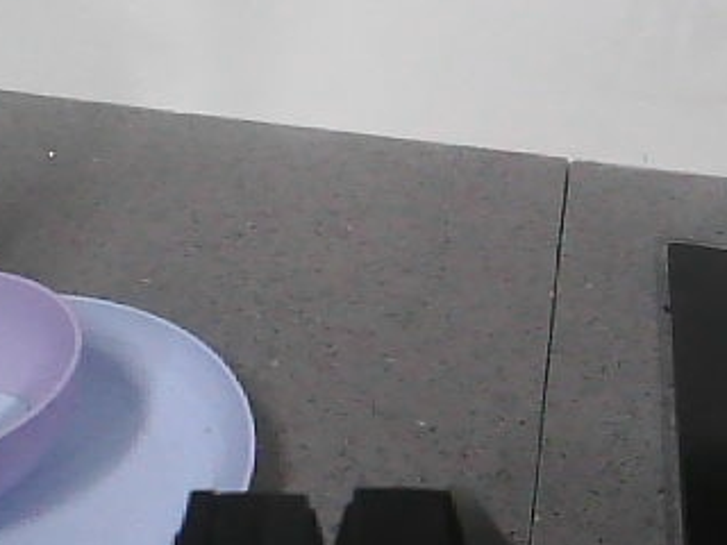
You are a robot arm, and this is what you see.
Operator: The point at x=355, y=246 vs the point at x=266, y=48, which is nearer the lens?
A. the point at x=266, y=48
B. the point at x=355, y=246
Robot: B
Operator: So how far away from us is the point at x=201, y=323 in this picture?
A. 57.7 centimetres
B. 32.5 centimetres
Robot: A
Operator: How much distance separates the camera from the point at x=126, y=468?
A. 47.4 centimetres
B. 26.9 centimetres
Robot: A
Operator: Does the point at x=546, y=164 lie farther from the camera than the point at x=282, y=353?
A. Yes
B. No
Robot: A
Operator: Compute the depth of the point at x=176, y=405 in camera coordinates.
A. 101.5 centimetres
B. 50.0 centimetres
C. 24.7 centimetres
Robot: B
